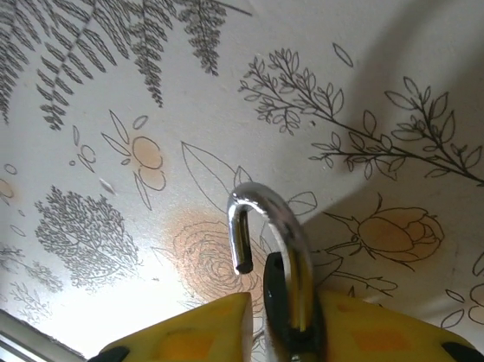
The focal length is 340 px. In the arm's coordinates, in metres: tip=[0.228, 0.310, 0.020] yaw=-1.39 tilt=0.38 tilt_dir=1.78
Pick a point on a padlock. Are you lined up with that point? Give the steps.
Padlock: at (279, 299)
Spot straight below the gripper: (283, 308)
Error right in the image ≈ 0.001 m
Error up in the image ≈ 0.010 m
Image right, in the arm's axes = (cos(yaw), sin(yaw)) = (cos(-1.39), sin(-1.39)) = (0.180, -0.984)
Image up, in the arm's axes = (-sin(yaw), cos(yaw)) = (0.984, 0.180)
Move = error right × image right + error up × image up = 0.001 × (0.180, -0.984) + 0.010 × (0.984, 0.180) = (0.010, 0.001) m
Goal = tip + move = (0.228, 0.310) + (0.010, 0.001) = (0.238, 0.311) m
Distance to move = √(0.010² + 0.001²) = 0.010 m
Lined up (within 0.02 m)? 0.010 < 0.02, so yes
